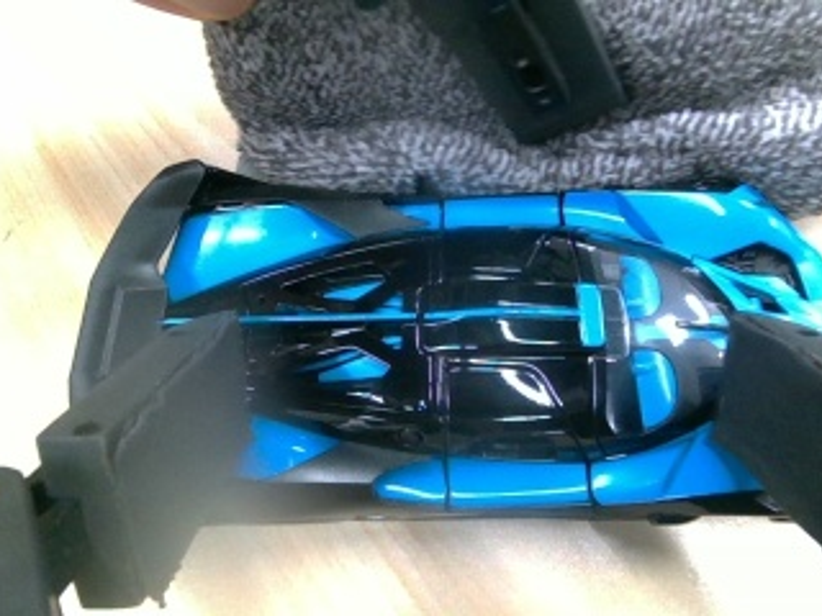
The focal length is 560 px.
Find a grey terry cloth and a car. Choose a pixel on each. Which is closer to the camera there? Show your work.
Grey terry cloth: at (360, 111), depth ≈ 11.6 cm
Car: at (486, 332), depth ≈ 9.4 cm
Depths: 9.4 < 11.6
Answer: car
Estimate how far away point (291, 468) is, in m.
0.093
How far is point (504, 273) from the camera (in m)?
0.099
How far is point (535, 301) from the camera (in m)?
0.095
